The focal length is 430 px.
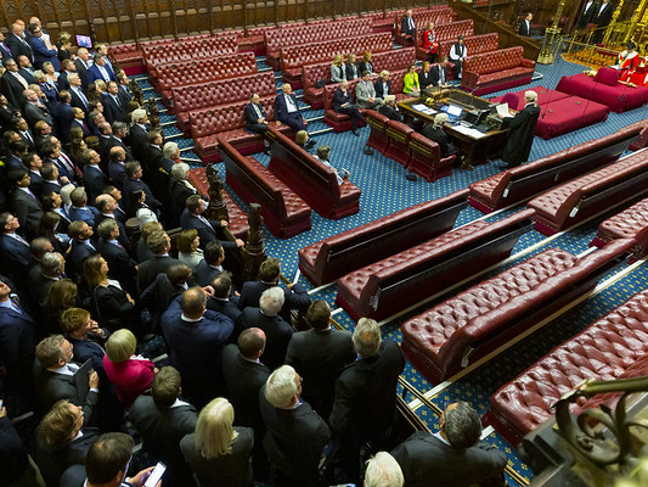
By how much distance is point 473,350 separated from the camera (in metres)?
4.07

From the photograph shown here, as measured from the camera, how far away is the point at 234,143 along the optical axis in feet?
27.2

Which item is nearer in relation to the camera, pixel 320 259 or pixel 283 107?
pixel 320 259

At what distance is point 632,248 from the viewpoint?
19.2ft

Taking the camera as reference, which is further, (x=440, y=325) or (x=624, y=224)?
(x=624, y=224)

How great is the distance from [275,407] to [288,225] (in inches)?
156

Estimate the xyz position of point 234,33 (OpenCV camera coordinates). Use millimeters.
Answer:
(-2887, -6684, 12923)

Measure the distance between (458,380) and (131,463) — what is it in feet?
10.1

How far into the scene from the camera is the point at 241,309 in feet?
12.4

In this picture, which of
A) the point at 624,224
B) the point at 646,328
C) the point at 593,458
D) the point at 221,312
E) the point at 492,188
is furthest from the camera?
the point at 492,188

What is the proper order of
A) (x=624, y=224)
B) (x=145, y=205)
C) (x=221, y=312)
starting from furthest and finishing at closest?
(x=624, y=224) > (x=145, y=205) > (x=221, y=312)

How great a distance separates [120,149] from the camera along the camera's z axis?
545 centimetres

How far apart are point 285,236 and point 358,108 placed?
14.3 feet

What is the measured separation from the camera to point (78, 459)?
243cm

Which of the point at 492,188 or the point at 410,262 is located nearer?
the point at 410,262

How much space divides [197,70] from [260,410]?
910 cm

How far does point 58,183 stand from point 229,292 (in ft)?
10.4

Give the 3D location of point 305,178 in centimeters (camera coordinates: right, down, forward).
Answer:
(-34, -110, 712)

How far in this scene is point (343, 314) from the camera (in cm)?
513

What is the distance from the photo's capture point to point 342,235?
5.16 meters

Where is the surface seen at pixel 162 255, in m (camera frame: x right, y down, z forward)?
(-1.57, 0.11, 3.99)

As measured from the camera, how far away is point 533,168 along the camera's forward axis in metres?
6.99

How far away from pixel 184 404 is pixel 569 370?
3.13 meters
